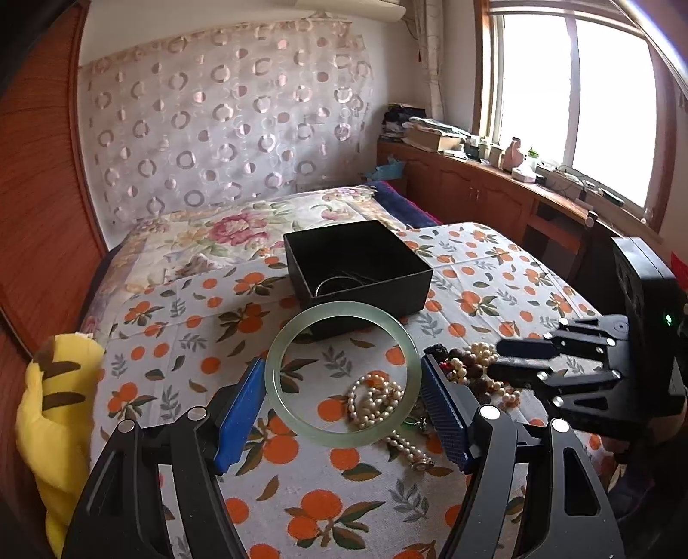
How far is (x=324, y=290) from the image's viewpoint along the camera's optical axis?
0.30 m

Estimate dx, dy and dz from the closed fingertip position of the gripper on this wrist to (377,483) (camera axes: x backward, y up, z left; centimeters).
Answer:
(-2.1, -10.1, -2.5)

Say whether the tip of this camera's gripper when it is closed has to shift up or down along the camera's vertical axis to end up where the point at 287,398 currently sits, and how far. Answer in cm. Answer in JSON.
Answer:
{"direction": "down", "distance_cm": 5.5}

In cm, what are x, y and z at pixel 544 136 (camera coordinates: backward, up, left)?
(-116.5, 106.0, -137.0)

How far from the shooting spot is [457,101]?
1573 millimetres

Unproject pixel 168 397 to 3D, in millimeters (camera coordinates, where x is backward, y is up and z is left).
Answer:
(-194, -98, 163)

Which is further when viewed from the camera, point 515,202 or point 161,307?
point 515,202

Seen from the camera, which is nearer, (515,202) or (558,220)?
(558,220)

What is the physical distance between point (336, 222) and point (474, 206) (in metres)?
0.91

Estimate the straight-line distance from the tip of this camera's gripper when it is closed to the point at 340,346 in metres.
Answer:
0.12

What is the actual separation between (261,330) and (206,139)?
1.94 meters

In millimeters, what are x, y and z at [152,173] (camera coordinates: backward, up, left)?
(-1455, 897, 1442)

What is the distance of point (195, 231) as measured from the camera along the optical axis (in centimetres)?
104.9

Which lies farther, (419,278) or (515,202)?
(515,202)

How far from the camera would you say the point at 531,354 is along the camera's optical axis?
0.17 m

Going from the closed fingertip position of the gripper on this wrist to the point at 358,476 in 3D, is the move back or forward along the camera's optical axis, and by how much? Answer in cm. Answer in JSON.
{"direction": "forward", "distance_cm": 2.6}

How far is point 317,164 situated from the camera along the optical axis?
78.84 inches

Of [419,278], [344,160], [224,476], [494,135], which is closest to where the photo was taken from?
[224,476]

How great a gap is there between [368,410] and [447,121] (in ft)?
7.71

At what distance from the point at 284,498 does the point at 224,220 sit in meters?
1.23

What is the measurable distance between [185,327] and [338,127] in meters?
2.12

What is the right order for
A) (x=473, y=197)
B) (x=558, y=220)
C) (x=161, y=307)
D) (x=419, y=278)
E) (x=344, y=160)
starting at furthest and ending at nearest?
(x=344, y=160) > (x=473, y=197) > (x=558, y=220) > (x=161, y=307) > (x=419, y=278)

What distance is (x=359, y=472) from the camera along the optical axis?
159 millimetres

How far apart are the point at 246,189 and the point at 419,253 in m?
1.91

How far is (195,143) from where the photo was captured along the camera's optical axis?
1494mm

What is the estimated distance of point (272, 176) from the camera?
1932 millimetres

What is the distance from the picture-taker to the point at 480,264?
0.37 m
